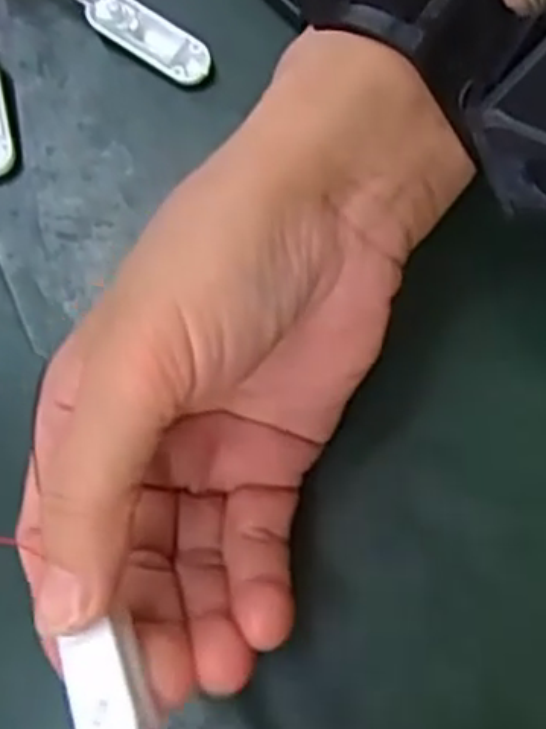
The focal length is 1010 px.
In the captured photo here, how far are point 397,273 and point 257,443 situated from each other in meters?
0.059

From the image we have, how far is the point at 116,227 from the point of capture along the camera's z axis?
31.1cm

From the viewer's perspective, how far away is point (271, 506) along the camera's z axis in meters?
0.264

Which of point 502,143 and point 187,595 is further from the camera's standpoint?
point 187,595

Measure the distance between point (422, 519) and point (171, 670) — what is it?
0.274 feet

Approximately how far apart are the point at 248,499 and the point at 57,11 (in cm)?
18.1

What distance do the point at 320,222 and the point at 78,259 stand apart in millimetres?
103

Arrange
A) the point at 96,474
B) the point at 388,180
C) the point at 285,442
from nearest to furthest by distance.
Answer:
1. the point at 96,474
2. the point at 388,180
3. the point at 285,442

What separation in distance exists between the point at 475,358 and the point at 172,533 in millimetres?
99

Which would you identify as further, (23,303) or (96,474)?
(23,303)

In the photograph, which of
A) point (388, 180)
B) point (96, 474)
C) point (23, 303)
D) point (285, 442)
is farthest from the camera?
point (23, 303)

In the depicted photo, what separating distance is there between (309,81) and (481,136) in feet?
0.142

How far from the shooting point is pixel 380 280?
9.85 inches

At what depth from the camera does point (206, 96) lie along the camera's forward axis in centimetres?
32.1

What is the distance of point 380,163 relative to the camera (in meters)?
0.243

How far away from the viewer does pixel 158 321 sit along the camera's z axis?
8.68 inches

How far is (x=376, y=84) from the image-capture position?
0.789 feet

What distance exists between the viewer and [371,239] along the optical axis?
0.804ft

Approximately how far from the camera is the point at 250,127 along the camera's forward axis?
23.5 cm

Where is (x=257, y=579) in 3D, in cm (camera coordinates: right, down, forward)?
(-0.3, 5.1, 24.6)

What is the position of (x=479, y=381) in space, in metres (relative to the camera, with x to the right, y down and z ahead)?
(0.059, 0.005, 0.287)

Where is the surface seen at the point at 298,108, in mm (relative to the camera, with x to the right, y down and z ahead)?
(6, -61, 236)

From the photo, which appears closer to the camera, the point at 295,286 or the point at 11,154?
the point at 295,286
